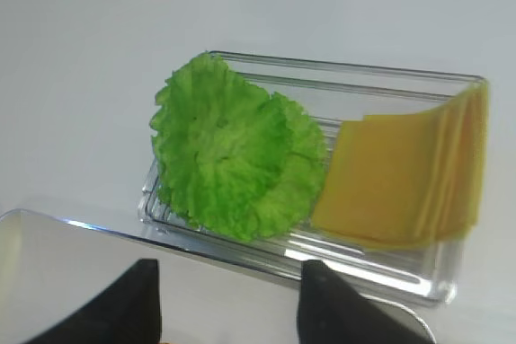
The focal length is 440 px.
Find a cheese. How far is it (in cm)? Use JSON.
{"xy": [399, 180], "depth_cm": 26.8}
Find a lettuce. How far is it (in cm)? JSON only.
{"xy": [237, 162], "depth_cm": 31.5}
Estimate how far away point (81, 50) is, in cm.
45.7
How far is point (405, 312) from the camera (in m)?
0.269
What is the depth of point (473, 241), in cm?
28.8
